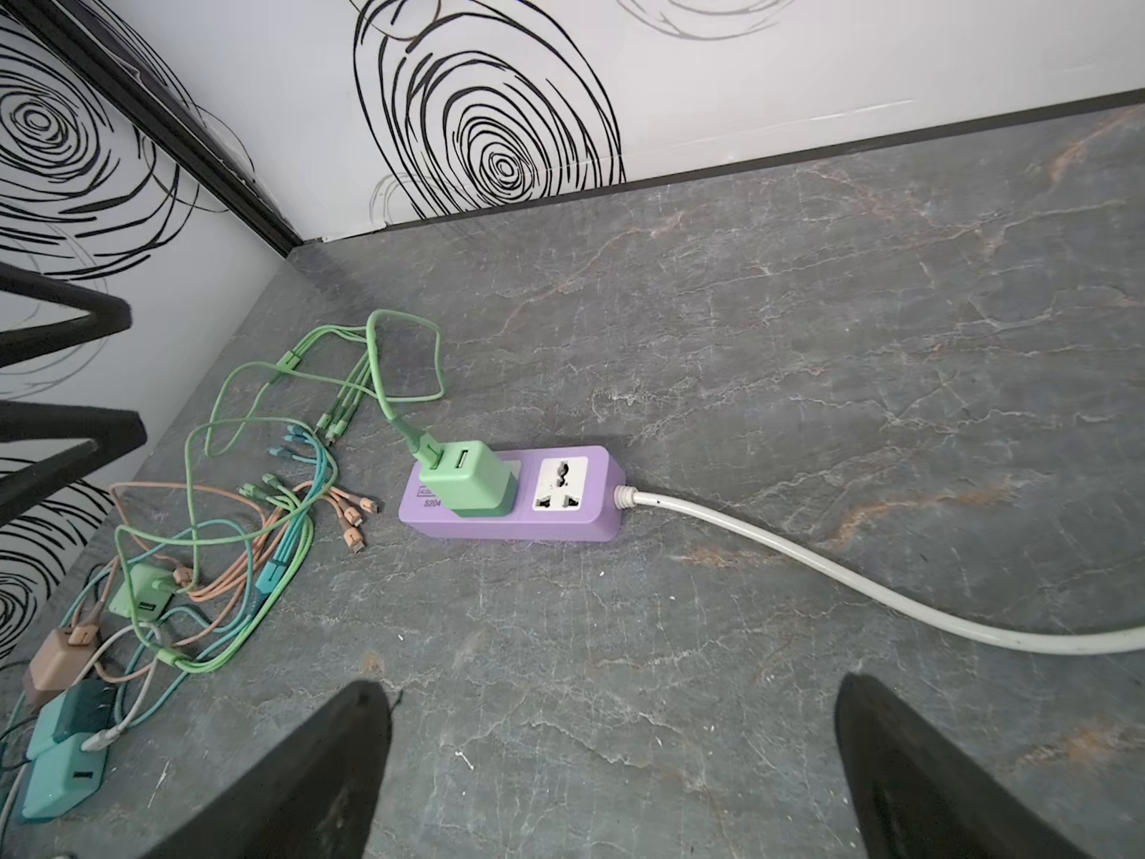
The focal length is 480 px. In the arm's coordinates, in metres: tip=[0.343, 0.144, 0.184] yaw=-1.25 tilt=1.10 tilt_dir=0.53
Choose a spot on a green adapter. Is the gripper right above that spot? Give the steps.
Green adapter: at (470, 478)
Going straight down, the gripper lands at: (743, 741)
Offset right in the picture ≈ -0.122 m
Offset up in the picture ≈ 0.120 m
Picture right, in the arm's axes = (cos(yaw), sin(yaw)) = (cos(-1.25), sin(-1.25)) = (0.315, -0.949)
Picture up, in the arm's axes = (-sin(yaw), cos(yaw)) = (0.949, 0.315)
Move = offset right × picture right + offset up × picture up = -0.122 × (0.315, -0.949) + 0.120 × (0.949, 0.315) = (0.075, 0.154) m
Target = tip + move = (0.343, 0.144) + (0.075, 0.154) = (0.418, 0.298) m
Length of the move = √(0.075² + 0.154²) = 0.171 m
Lined up (within 0.02 m)? 0.171 ≥ 0.02, so no
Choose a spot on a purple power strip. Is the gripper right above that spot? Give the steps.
Purple power strip: at (590, 523)
Going straight down, the gripper lands at: (743, 741)
Offset right in the picture ≈ -0.069 m
Offset up in the picture ≈ 0.104 m
Picture right, in the arm's axes = (cos(yaw), sin(yaw)) = (cos(-1.25), sin(-1.25)) = (0.315, -0.949)
Picture up, in the arm's axes = (-sin(yaw), cos(yaw)) = (0.949, 0.315)
Move = offset right × picture right + offset up × picture up = -0.069 × (0.315, -0.949) + 0.104 × (0.949, 0.315) = (0.077, 0.098) m
Target = tip + move = (0.343, 0.144) + (0.077, 0.098) = (0.420, 0.242) m
Length of the move = √(0.077² + 0.098²) = 0.125 m
Lined up (within 0.02 m)? 0.125 ≥ 0.02, so no
